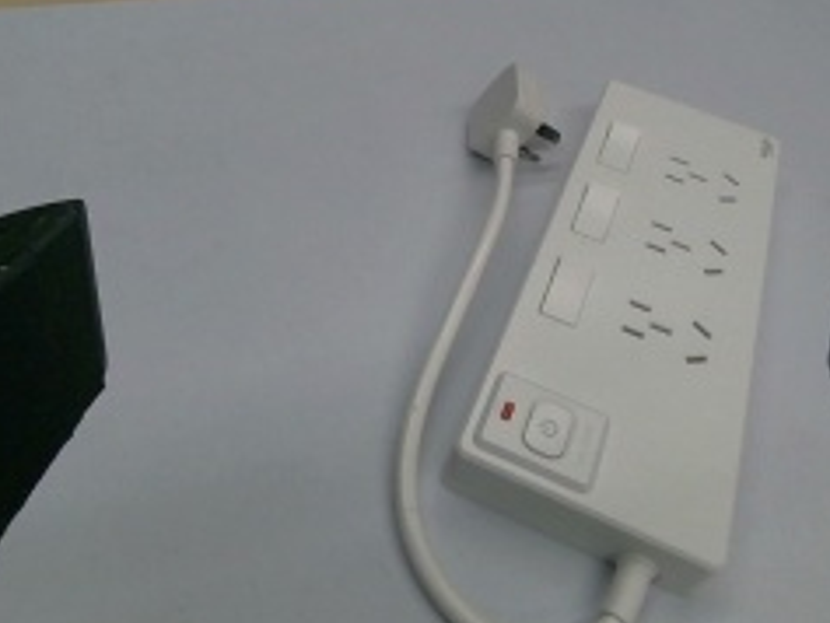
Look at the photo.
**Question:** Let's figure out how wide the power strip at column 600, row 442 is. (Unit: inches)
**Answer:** 3.3 inches.

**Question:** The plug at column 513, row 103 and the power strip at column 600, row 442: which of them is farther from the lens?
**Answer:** The plug.

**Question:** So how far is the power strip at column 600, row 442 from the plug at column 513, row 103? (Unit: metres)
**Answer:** 0.153 metres.

